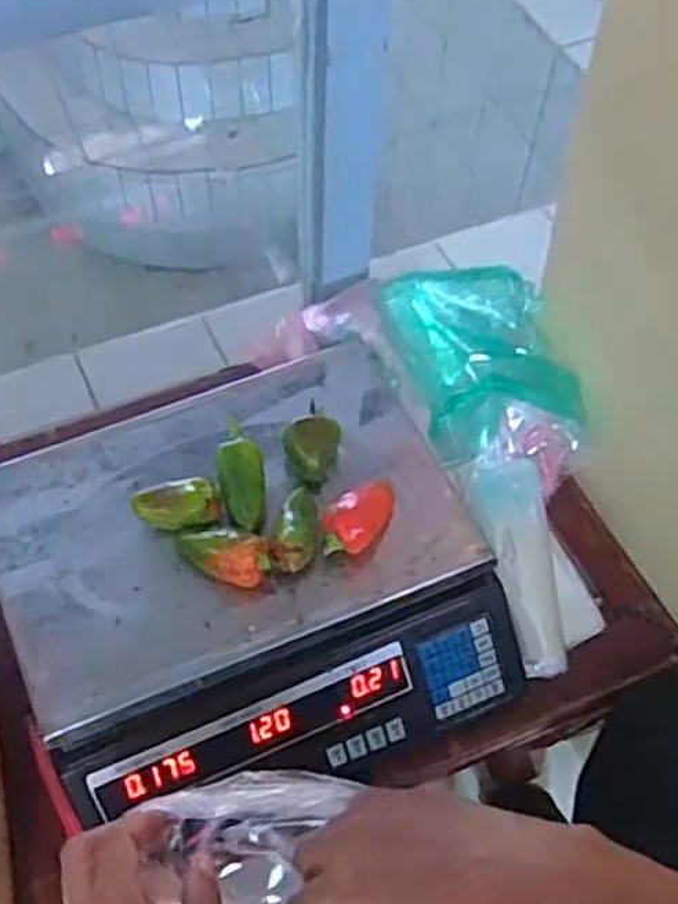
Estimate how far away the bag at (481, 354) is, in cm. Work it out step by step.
Edges: (479, 268), (563, 457)
Real size ~ 17.9 cm
Size in pixels = sqrt((563 - 479)**2 + (457 - 268)**2) = 207 px
Focal length ~ 850 px
Depth = focal length * real size / size in pixels = 850 * 17.9 / 207 = 73.5 cm
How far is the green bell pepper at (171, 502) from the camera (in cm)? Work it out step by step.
Edges: (133, 513), (221, 498)
Real size ~ 6.4 cm
Size in pixels = sqrt((221 - 133)**2 + (513 - 498)**2) = 89 px
Depth = focal length * real size / size in pixels = 850 * 6.4 / 89 = 61.1 cm
